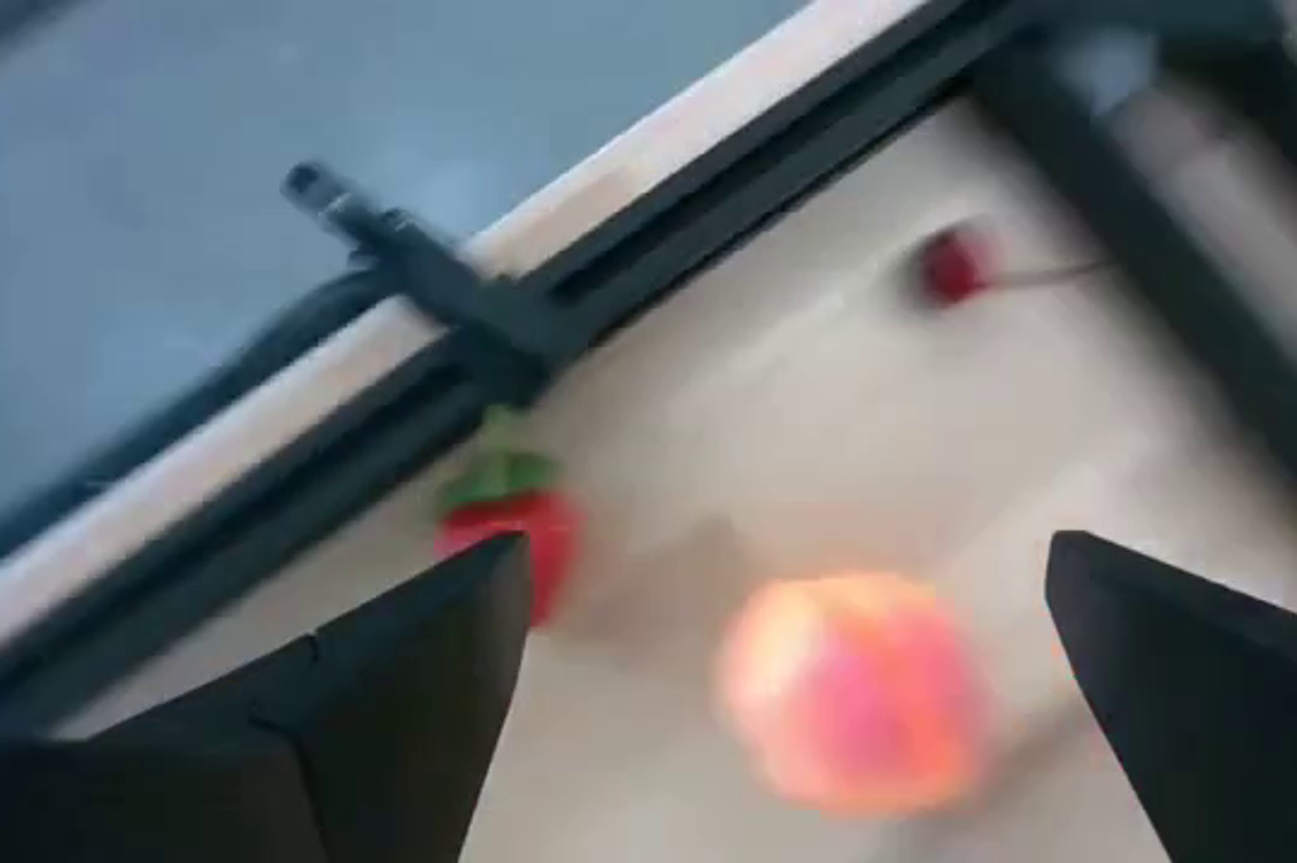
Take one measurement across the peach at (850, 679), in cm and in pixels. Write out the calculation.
True span ≈ 4.8 cm
Edges: (837, 575), (869, 814)
Apparent span = √((869 - 837)² + (814 - 575)²) = 241 px
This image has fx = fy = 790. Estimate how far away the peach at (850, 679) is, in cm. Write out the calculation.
Distance from the camera = focal length · true span / apparent span = 790 · 4.8 / 241 = 15.7 cm
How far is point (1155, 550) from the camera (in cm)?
19.8
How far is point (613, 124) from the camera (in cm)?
21.4
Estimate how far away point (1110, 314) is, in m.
0.205
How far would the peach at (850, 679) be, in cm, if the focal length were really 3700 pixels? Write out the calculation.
Distance from the camera = focal length · true span / apparent span = 3700 · 4.8 / 241 = 73.7 cm
